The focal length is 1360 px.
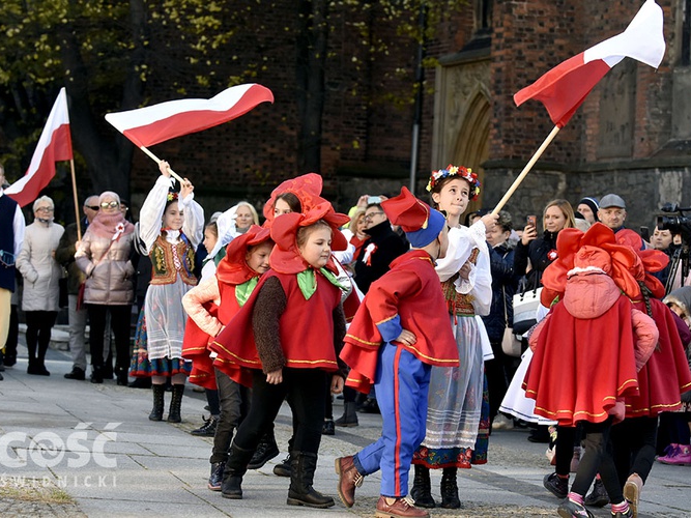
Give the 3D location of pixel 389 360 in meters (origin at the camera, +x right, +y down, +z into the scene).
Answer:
(0.23, 0.54, 7.24)

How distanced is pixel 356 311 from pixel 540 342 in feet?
3.56

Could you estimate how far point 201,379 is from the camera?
9047 millimetres

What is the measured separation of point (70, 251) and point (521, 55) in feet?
29.6

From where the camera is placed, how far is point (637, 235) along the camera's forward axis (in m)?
8.24

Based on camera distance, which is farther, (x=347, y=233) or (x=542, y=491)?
(x=347, y=233)

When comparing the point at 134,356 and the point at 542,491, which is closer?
the point at 542,491

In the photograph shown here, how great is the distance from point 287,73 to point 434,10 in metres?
4.86

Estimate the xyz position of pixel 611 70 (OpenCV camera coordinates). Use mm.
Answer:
(4298, -3035, 21951)

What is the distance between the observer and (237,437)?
7.66 metres

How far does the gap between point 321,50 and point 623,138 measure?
6.56 meters

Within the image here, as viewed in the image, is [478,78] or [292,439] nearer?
[292,439]

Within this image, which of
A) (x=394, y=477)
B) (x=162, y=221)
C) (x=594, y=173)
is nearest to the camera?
(x=394, y=477)

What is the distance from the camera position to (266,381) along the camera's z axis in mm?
7621

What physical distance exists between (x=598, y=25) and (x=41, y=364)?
1106cm

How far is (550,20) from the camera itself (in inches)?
859

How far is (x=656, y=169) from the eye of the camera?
812 inches

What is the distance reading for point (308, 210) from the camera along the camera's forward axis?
26.0 ft

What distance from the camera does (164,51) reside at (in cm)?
2588

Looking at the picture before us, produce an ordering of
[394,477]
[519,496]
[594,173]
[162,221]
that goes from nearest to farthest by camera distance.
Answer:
[394,477], [519,496], [162,221], [594,173]

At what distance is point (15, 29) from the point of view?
23.4 m

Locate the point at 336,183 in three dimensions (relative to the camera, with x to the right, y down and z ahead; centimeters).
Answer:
(-20, -162, 2941)

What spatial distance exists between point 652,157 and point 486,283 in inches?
529
